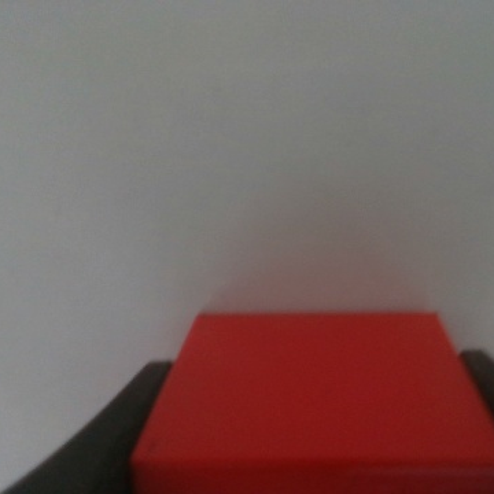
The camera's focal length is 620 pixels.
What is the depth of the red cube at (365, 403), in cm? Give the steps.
Physical span ≈ 5.1 cm
Edges: (155, 403), (483, 403)
Span in the image = 483 − 155 = 328 px
Distance from the camera = focal length × physical span / span in the image = 620 × 5.1 / 328 = 9.6 cm
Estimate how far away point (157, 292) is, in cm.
12.8
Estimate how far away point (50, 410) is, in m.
0.14
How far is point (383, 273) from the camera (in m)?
0.13
